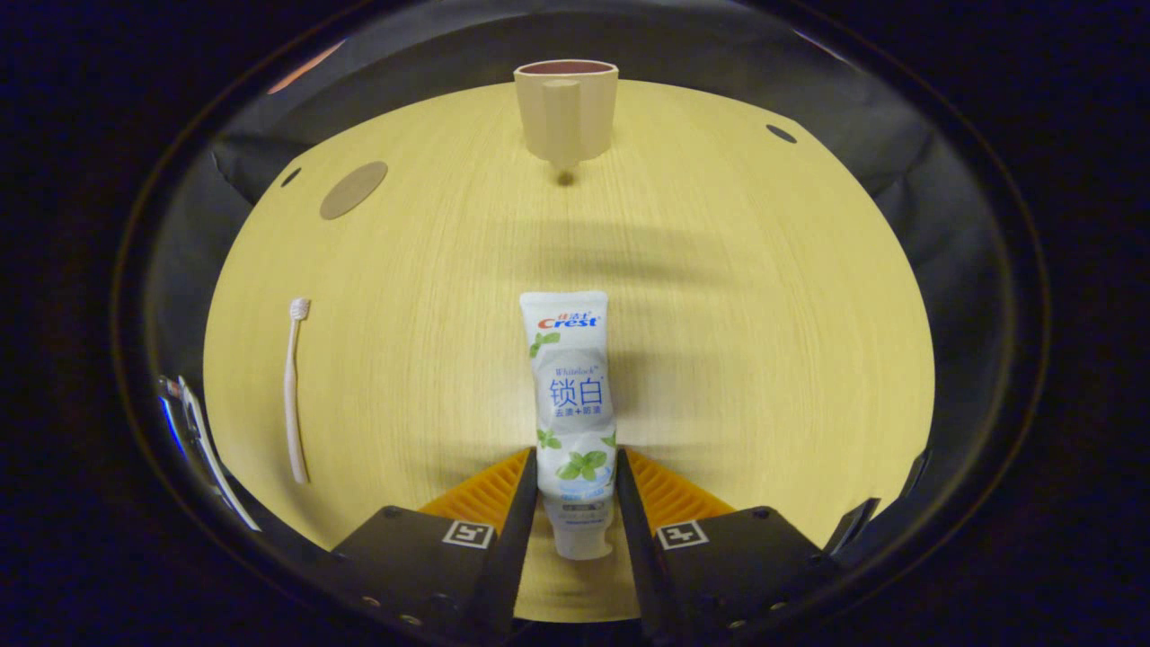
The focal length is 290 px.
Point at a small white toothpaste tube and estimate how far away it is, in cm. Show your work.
Location: (564, 450)
Opposite edges: (537, 427), (615, 422)
Span in pixels = √((615 - 537)² + (427 - 422)²) = 78 px
Physical span ≈ 3.4 cm
Distance from the camera = focal length · physical span / span in pixels = 290 · 3.4 / 78 = 12.6 cm
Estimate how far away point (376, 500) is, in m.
0.128
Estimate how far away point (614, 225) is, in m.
0.176
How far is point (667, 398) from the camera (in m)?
0.148
